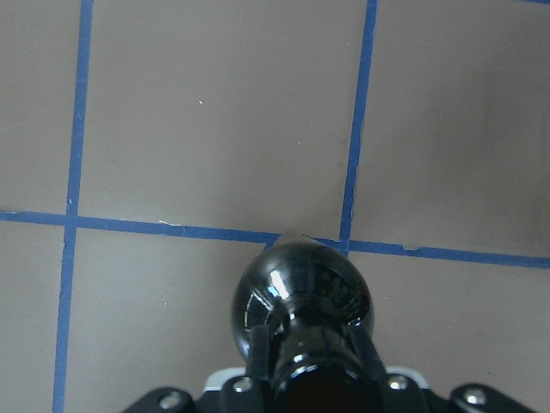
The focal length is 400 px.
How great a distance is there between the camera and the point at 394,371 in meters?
0.12

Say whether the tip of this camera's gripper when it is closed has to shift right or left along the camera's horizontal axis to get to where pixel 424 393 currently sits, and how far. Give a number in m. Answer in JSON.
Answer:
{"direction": "right", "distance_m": 0.031}

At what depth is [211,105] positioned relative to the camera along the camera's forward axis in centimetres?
34.9

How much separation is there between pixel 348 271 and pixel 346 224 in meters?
0.17

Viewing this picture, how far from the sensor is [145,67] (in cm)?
34.5

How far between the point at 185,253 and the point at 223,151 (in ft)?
0.32

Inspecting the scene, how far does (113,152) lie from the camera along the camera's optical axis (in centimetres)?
34.8

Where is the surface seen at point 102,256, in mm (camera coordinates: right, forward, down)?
(-157, 354, 45)

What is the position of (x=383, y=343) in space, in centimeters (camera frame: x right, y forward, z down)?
(9.7, 36.9, 12.8)

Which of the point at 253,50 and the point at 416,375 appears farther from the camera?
the point at 416,375

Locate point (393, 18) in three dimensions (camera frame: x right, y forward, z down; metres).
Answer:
(0.101, 0.351, -0.165)

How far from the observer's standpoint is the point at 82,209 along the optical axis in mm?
350

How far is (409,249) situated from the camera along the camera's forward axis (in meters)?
0.36

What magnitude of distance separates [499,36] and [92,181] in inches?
15.17

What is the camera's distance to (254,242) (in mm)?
358

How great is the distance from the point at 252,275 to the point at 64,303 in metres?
0.24

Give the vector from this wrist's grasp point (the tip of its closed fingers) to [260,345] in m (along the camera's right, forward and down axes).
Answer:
(-0.018, -0.019, -0.009)

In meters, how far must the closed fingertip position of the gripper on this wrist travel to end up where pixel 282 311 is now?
0.02

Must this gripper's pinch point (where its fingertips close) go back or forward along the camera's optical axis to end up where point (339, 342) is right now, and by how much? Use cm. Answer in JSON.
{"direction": "back", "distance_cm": 3.3}

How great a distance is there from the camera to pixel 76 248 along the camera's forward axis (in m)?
0.35

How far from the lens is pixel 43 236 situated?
35.0 centimetres

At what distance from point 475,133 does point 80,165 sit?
354 mm

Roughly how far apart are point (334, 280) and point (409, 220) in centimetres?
20.0

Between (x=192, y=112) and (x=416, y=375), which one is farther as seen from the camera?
(x=416, y=375)

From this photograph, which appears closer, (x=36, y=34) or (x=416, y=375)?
(x=36, y=34)
